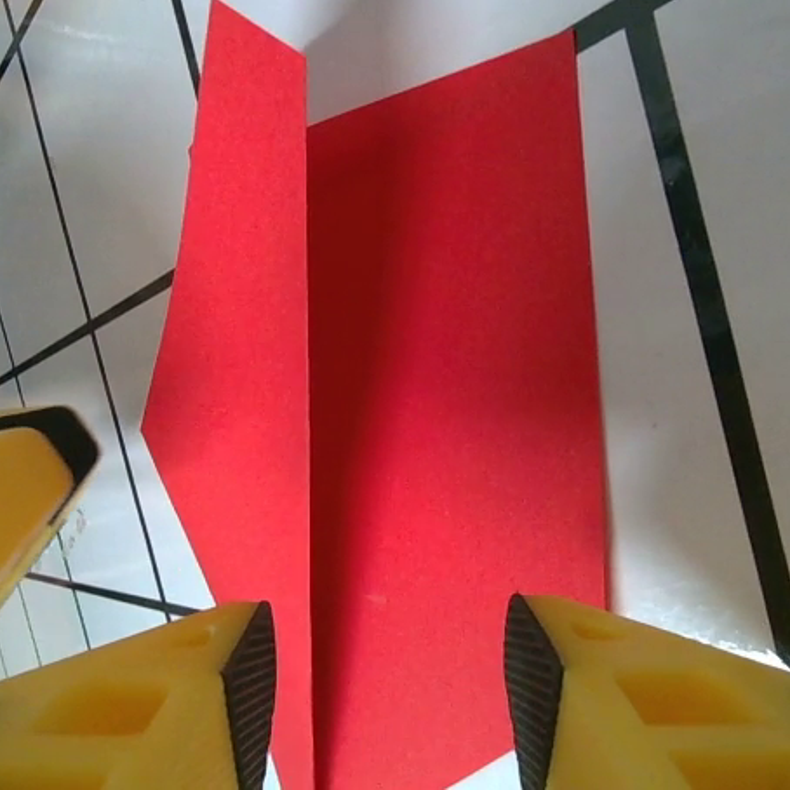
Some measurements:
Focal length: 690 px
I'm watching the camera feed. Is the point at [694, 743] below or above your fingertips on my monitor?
below
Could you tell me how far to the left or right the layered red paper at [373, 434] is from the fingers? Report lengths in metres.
0.003 m left
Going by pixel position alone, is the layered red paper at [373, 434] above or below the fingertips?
above
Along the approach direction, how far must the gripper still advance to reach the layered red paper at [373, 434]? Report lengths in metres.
0.050 m
